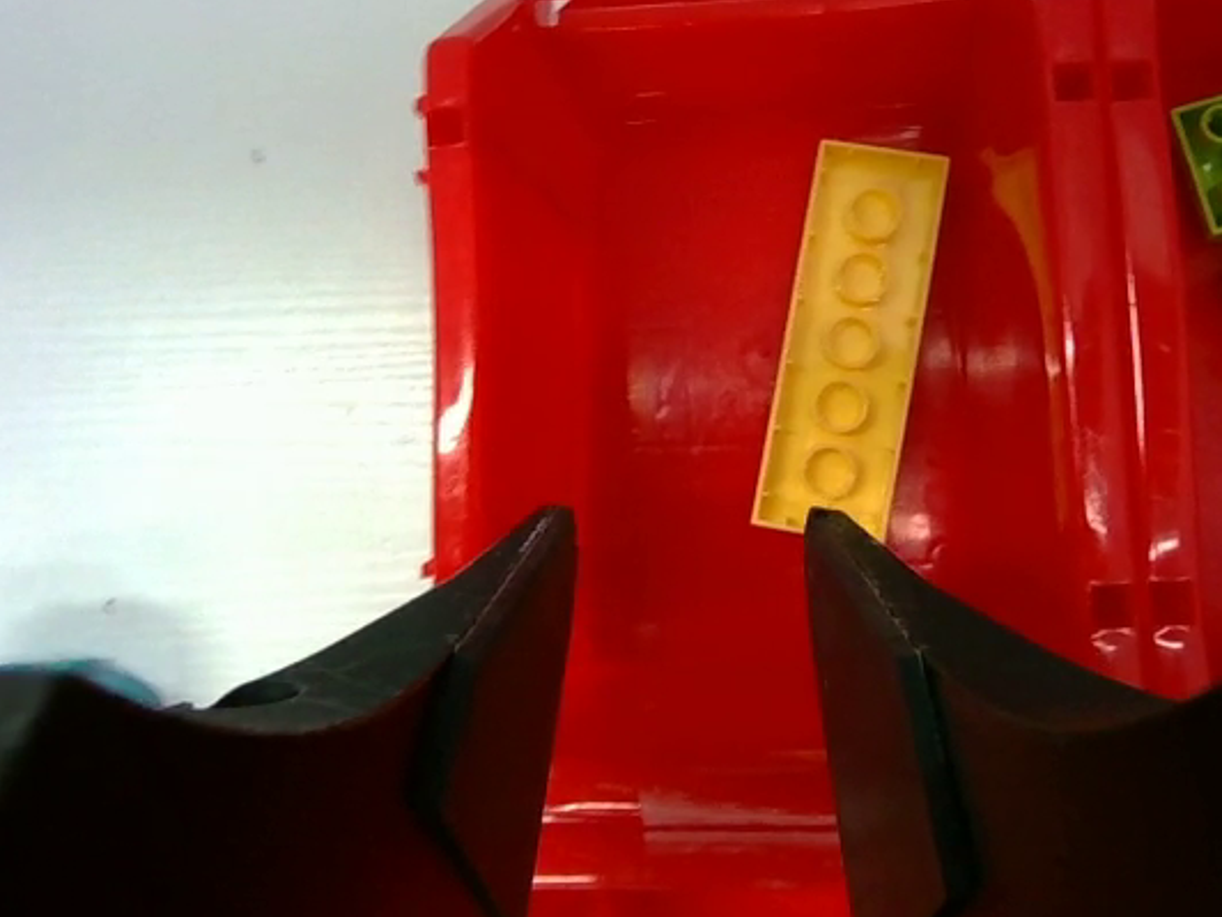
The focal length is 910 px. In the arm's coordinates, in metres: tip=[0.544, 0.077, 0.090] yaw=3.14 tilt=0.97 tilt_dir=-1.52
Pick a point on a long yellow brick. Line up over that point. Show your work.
Long yellow brick: pixel (853, 338)
Spot straight below the gripper: (718, 520)
Error right in the picture ~ 0.033 m
Error up in the picture ~ 0.043 m
Picture right, in the arm's axes = (cos(yaw), sin(yaw)) = (cos(3.14), sin(3.14)) = (-1.000, 0.002)
Picture up, in the arm's axes = (-sin(yaw), cos(yaw)) = (-0.002, -1.000)
Move = error right * picture right + error up * picture up = 0.033 * (-1.000, 0.002) + 0.043 * (-0.002, -1.000) = (-0.033, -0.043) m
Goal = tip + move = (0.544, 0.077) + (-0.033, -0.043) = (0.511, 0.034) m
Length of the move = sqrt((-0.033)**2 + (-0.043)**2) = 0.054 m
Already lined up (within 0.02 m)? 0.054 >= 0.02, so no
